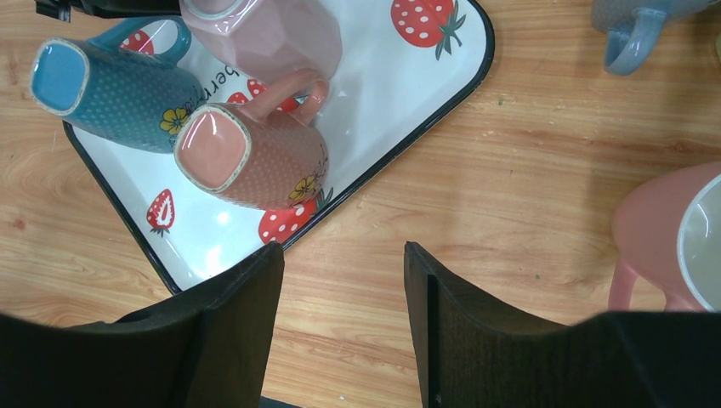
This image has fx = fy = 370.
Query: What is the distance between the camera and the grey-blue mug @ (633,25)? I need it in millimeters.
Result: 217 mm or so.
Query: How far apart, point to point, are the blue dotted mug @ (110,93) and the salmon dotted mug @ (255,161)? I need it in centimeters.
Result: Approximately 12.9 cm.
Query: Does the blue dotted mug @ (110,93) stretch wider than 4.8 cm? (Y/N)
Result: Y
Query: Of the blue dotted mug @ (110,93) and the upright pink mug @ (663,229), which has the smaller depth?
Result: the upright pink mug
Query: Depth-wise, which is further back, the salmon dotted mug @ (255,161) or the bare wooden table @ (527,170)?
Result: The bare wooden table is the farther one.
